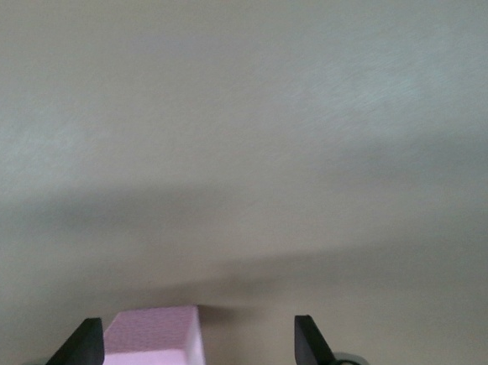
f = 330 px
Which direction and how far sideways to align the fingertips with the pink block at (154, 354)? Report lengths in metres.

0.027 left

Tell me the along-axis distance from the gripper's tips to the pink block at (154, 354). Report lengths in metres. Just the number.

0.020

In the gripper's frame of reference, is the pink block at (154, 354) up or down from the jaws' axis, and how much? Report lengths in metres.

0.031 down

